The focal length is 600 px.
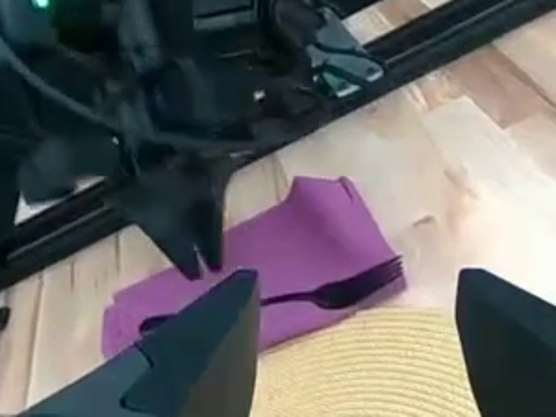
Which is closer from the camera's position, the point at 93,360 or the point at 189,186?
the point at 189,186

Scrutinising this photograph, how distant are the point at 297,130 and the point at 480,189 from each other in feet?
0.67

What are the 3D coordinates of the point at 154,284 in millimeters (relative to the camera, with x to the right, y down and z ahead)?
(-98, 60, 485)

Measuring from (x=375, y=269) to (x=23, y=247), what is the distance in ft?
1.27

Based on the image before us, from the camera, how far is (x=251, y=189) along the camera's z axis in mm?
562

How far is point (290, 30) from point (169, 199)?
0.22 meters

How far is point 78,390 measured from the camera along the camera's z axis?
0.06 m

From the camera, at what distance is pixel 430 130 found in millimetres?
517

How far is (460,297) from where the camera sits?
103 mm

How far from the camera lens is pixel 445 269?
41.0 cm

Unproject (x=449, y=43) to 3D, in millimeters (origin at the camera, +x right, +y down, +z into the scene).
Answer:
(167, -161, 574)

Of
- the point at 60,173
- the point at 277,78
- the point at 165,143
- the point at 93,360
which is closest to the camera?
the point at 60,173

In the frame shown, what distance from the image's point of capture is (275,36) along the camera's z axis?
0.51 meters

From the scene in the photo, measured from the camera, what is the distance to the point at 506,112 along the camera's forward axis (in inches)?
19.46

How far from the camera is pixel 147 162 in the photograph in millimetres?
381

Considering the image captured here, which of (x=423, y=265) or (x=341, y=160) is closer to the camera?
(x=423, y=265)

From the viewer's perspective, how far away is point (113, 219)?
1.987 ft

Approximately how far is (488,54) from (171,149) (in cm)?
33.6

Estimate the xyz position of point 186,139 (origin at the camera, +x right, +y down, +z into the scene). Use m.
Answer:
(-0.059, -0.045, 0.394)

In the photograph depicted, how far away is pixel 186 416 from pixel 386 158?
0.47m

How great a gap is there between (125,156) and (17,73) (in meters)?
0.08

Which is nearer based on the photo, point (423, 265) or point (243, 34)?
point (423, 265)

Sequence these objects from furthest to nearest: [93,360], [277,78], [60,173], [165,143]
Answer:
1. [277,78]
2. [93,360]
3. [165,143]
4. [60,173]
